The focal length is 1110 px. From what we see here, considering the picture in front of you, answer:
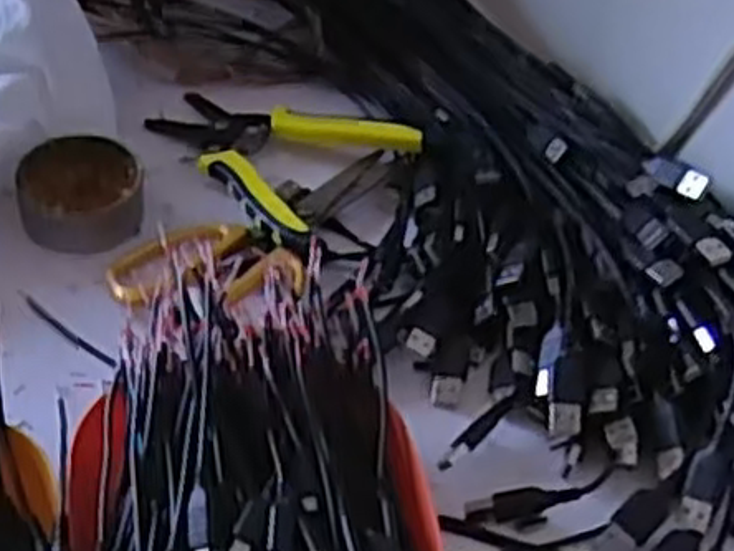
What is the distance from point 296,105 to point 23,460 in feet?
0.934

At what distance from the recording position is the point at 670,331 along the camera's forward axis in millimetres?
506

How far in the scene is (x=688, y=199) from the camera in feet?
1.763

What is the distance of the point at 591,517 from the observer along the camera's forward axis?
471mm

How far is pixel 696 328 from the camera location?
49.3 cm

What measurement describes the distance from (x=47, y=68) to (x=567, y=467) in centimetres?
33.2

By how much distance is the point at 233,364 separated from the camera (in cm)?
44.3

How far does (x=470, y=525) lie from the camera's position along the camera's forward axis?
46.1cm

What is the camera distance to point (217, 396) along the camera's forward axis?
0.430 meters

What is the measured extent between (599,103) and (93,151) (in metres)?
0.276

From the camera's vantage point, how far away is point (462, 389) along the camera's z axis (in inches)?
20.09

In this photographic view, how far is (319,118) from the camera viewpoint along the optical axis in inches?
24.42

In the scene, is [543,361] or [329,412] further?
[543,361]

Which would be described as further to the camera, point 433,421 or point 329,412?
point 433,421

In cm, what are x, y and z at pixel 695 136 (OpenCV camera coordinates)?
(16.3, -6.9, 57.2)

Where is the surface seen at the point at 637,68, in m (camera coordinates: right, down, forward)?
(0.148, -0.114, 0.627)

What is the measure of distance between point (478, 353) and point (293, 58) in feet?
0.785

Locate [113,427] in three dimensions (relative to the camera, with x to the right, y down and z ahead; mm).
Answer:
(-101, 60, 435)

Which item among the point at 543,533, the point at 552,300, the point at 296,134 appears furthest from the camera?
the point at 296,134

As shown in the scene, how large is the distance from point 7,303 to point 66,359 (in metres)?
0.044

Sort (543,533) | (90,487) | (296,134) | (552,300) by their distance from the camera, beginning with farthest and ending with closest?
(296,134) > (552,300) > (543,533) > (90,487)

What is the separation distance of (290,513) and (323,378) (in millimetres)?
66
